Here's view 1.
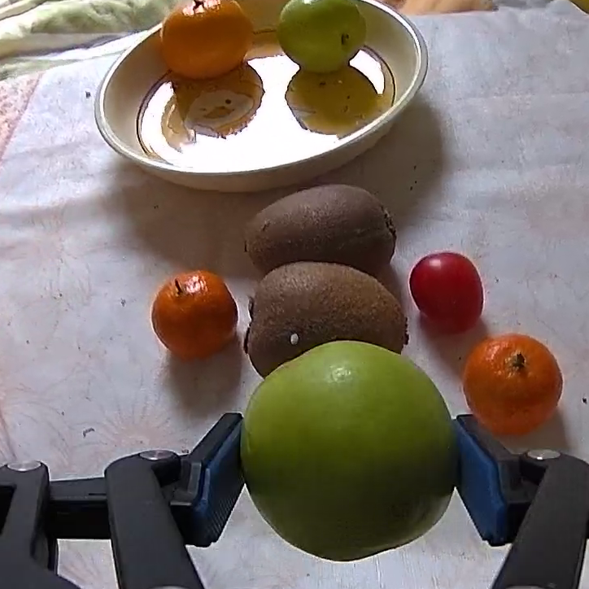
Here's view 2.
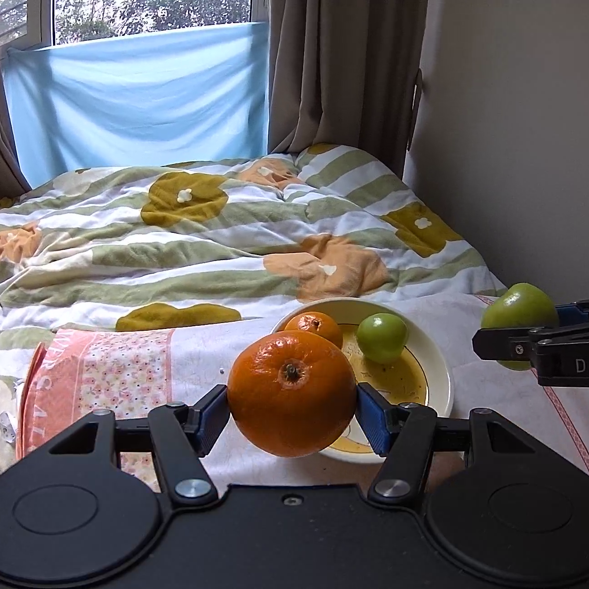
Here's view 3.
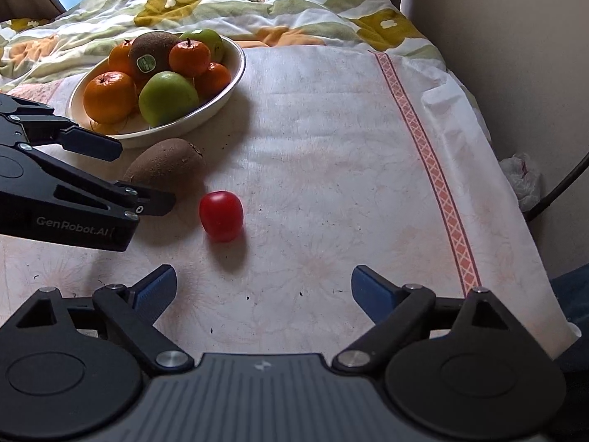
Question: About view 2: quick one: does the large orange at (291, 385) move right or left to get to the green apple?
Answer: right

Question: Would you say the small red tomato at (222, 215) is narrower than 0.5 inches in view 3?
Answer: no

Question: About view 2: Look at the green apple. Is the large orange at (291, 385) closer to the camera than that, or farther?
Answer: closer

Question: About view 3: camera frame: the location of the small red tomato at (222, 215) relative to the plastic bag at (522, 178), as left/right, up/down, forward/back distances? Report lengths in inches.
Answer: left: 25.7 inches; down: 2.2 inches; back: 13.3 inches

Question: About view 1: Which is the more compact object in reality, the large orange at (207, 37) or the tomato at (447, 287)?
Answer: the tomato

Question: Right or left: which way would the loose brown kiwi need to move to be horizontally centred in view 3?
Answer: right

